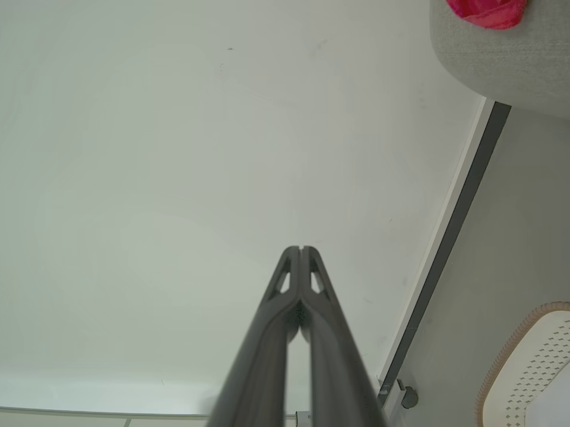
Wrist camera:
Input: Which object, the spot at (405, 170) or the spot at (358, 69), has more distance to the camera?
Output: Ranking the spot at (405, 170) and the spot at (358, 69) by depth, the farther comes out as the spot at (405, 170).
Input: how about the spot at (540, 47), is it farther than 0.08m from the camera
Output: yes
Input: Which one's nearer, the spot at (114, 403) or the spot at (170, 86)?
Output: In this photo, of the spot at (114, 403) and the spot at (170, 86), the one closer to the camera is the spot at (170, 86).
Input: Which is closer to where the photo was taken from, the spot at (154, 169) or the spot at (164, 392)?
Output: For the spot at (154, 169) versus the spot at (164, 392), closer to the camera is the spot at (154, 169).
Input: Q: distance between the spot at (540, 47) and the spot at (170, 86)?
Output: The real-world distance between the spot at (540, 47) and the spot at (170, 86) is approximately 0.569m.
